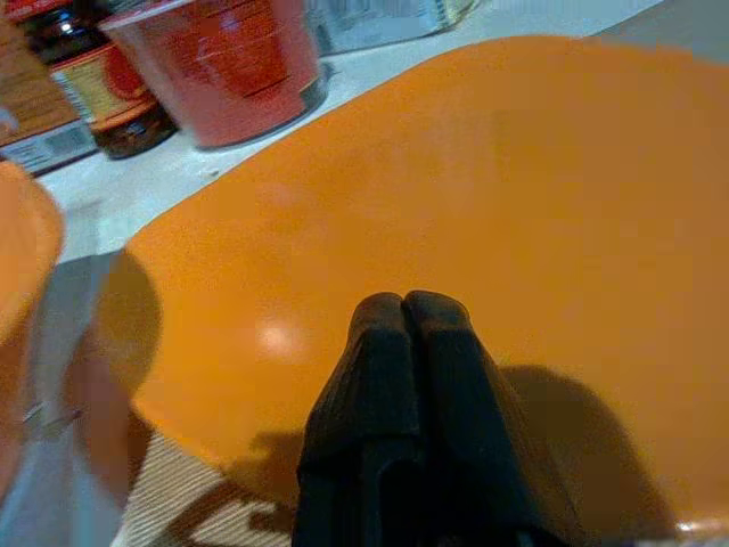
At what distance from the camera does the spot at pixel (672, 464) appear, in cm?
8.0cm
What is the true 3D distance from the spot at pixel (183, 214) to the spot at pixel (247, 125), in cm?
11.3cm
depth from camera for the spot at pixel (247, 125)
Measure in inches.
11.7in
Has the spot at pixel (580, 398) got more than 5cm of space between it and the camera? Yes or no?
Yes
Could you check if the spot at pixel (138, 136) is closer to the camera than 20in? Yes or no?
Yes
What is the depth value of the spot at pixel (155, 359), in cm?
14.7cm
